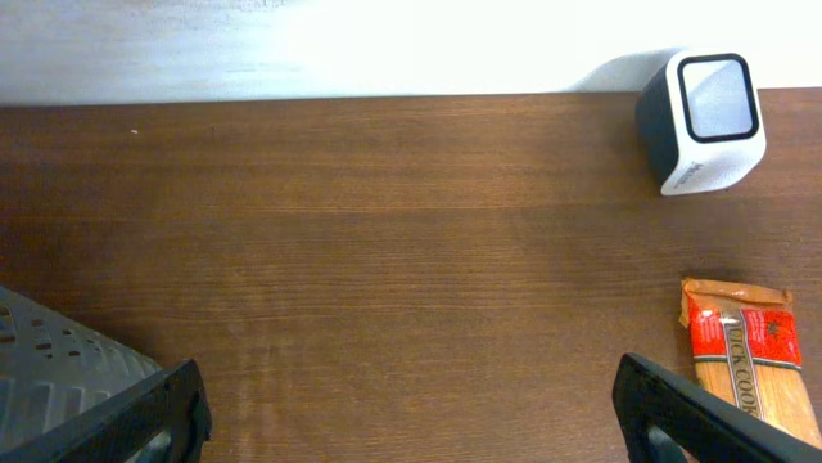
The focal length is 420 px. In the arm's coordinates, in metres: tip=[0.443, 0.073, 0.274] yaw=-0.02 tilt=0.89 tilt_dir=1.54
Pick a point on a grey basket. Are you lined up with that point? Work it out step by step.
Grey basket: at (67, 367)
Where the gripper would land if lowered straight down: (407, 414)
Error right in the image ≈ -0.179 m
Error up in the image ≈ 0.017 m
Image right, in the arm's axes = (cos(yaw), sin(yaw)) = (cos(-0.02), sin(-0.02)) = (1.000, -0.020)
Image up, in the arm's axes = (-sin(yaw), cos(yaw)) = (0.020, 1.000)
Move = error right * image right + error up * image up = -0.179 * (1.000, -0.020) + 0.017 * (0.020, 1.000) = (-0.179, 0.021) m
New position = tip + move = (0.443, 0.073) + (-0.179, 0.021) = (0.264, 0.094) m
Length of the move = sqrt((-0.179)^2 + 0.021^2) = 0.180 m
Lined up (within 0.02 m)? 0.180 >= 0.02, so no
